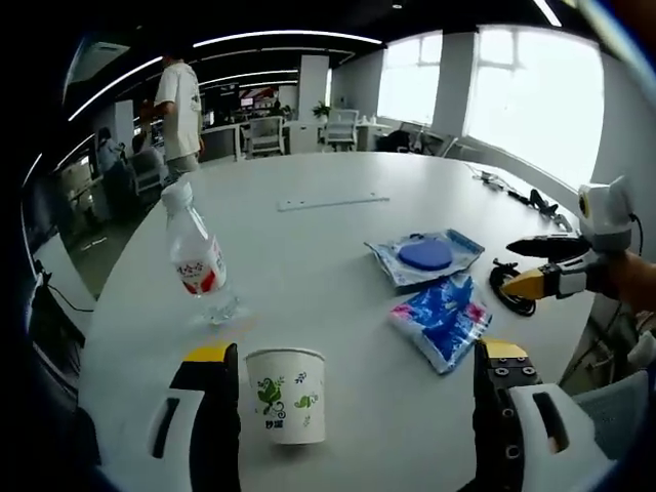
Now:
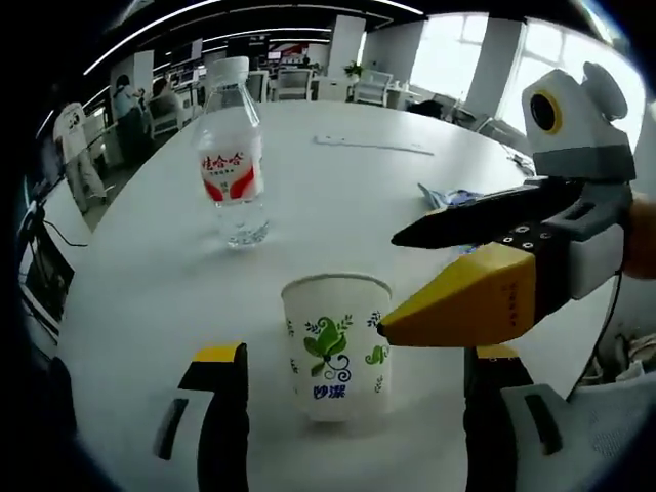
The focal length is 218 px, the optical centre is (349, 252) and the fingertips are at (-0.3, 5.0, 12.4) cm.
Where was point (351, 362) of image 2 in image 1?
[285, 406]
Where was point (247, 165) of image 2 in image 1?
[207, 270]
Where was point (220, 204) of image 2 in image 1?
[196, 295]
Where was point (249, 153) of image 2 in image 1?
[207, 261]
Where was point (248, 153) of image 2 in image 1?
[206, 262]
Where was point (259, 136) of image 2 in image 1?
[212, 244]
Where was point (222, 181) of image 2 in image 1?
[194, 281]
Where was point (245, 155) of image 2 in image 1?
[204, 263]
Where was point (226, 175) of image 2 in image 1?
[195, 278]
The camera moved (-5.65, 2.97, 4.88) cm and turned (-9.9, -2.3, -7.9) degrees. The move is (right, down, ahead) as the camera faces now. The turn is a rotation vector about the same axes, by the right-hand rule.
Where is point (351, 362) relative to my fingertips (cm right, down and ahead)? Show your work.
Same point in image 1: (285, 406)
Lens distortion: too large to triangulate
Estimated depth ≈ 9.7 cm
Right of the camera ≈ 0.1 cm
Down from the camera ≈ 5.4 cm
Offset = (right, down, depth) - fingertips = (0.1, 5.4, 9.7) - (-0.3, 5.0, 12.4) = (0.4, 0.4, -2.7) cm
Is that point where the fingertips would close? maybe
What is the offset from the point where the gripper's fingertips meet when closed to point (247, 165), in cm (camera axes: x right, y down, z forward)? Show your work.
Same point in image 1: (207, 270)
Lens distortion: too large to triangulate
Estimated depth ≈ 13.8 cm
Right of the camera ≈ -7.5 cm
Down from the camera ≈ -6.4 cm
Offset = (right, down, depth) - fingertips = (-7.5, -6.4, 13.8) - (-0.3, 5.0, 12.4) = (-7.2, -11.4, 1.4) cm
Is that point where the fingertips would close? no
